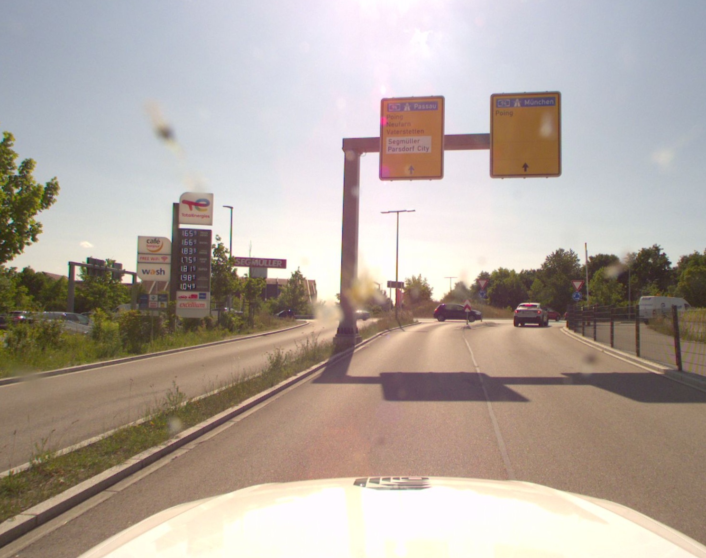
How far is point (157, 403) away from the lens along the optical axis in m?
7.15

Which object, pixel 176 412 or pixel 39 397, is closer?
pixel 176 412

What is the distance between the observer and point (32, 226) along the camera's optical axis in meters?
11.4

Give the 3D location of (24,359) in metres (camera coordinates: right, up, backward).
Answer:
(-7.23, -1.78, -10.68)

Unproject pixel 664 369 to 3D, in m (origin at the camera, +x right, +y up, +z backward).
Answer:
(6.67, -1.91, -9.27)

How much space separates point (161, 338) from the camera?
14971 millimetres

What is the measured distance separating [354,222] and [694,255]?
7919 centimetres

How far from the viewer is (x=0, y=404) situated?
6.99 meters

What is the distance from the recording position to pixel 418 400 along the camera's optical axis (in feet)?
23.0

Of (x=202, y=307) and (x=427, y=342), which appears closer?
(x=427, y=342)

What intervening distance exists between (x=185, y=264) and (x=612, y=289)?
65.6 metres

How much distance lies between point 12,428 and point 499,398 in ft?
21.3

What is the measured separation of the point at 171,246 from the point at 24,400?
13.5 metres

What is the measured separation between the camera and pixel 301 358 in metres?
11.7

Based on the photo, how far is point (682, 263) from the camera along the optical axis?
247 ft

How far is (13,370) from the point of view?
9.48 metres

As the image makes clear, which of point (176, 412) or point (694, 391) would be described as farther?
point (694, 391)

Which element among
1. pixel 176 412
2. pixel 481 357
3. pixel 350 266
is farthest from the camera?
pixel 350 266

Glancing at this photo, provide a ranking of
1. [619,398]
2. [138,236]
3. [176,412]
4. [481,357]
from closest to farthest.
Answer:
[176,412] < [619,398] < [481,357] < [138,236]

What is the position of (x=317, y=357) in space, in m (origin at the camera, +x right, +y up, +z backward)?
(-0.89, -2.04, -12.05)

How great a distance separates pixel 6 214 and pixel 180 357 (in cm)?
500

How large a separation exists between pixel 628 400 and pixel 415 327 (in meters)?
21.5

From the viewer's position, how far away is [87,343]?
12092 mm
